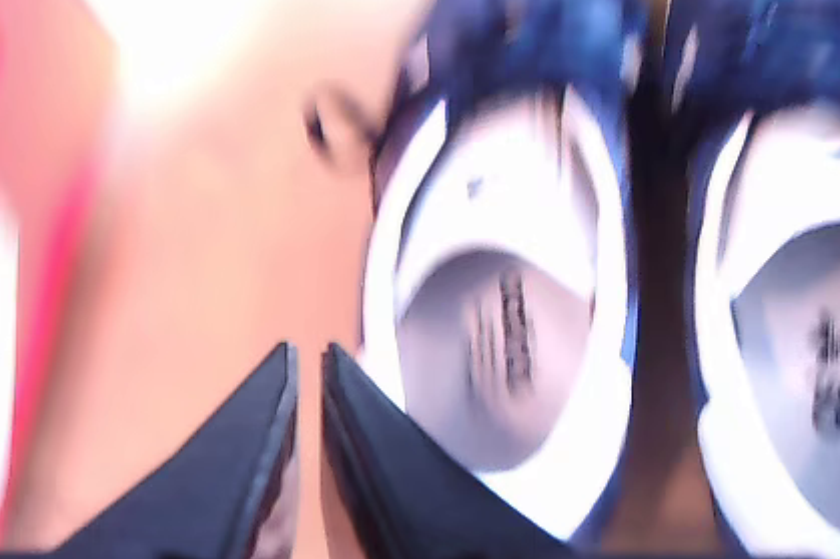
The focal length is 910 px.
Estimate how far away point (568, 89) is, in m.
0.266
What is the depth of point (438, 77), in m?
0.299
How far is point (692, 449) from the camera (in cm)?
28.5
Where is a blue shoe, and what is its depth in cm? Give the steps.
Location: (462, 185)
Edge pixels: (378, 219), (632, 229)
Apparent span = sqrt((632 - 378)^2 + (229 - 219)^2) = 254 px
Real span ≈ 7.1 cm
Depth = focal length * real span / apparent span = 910 * 7.1 / 254 = 25.4 cm
